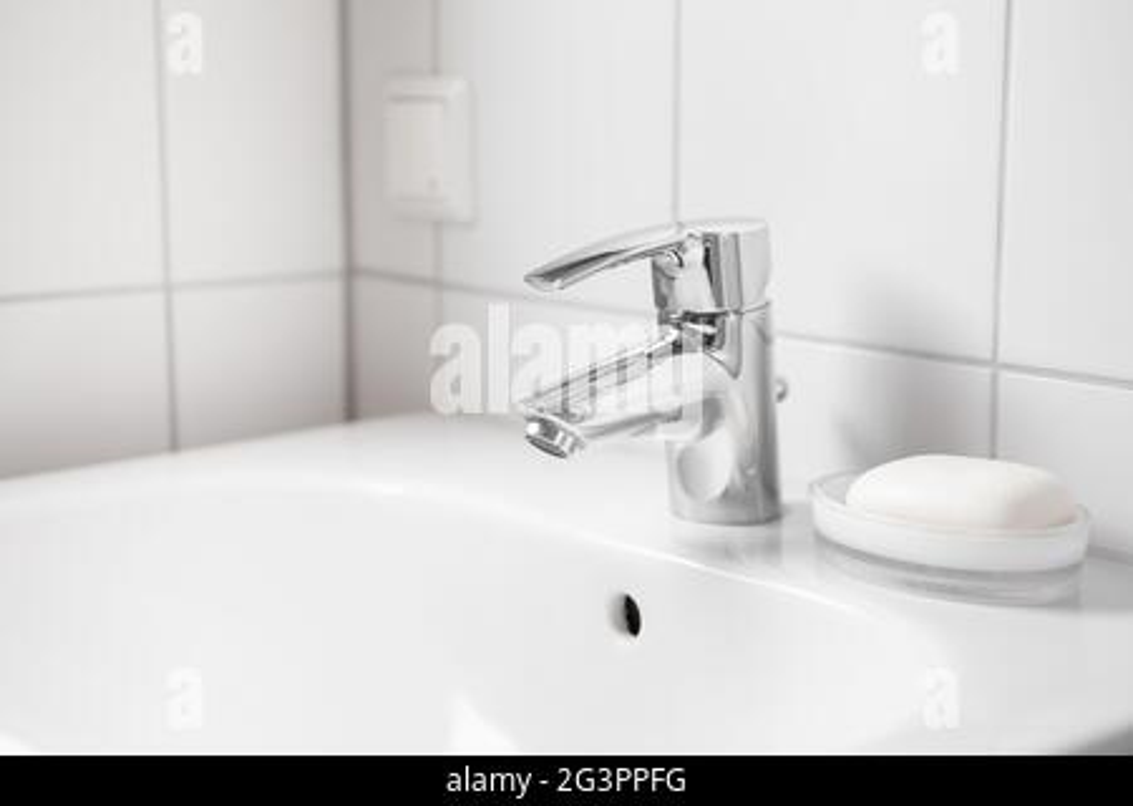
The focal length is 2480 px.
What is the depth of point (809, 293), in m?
1.224
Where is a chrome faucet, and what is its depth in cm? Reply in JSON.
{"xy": [683, 371], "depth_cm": 115.7}
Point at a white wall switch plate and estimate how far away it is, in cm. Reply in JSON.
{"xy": [429, 149], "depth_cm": 141.7}
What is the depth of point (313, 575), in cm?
129.9
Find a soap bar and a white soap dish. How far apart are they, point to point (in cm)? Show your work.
Soap bar: at (963, 494), depth: about 106.1 cm
White soap dish: at (950, 552), depth: about 105.7 cm
Offset across the image: about 2.5 cm
Depth offset = 106.1 - 105.7 = 0.4 cm
Straight-line distance = sqrt(offset across the image^2 + depth offset^2) = sqrt(2.5^2 + 0.4^2) = 2.5 cm
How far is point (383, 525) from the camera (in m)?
1.281
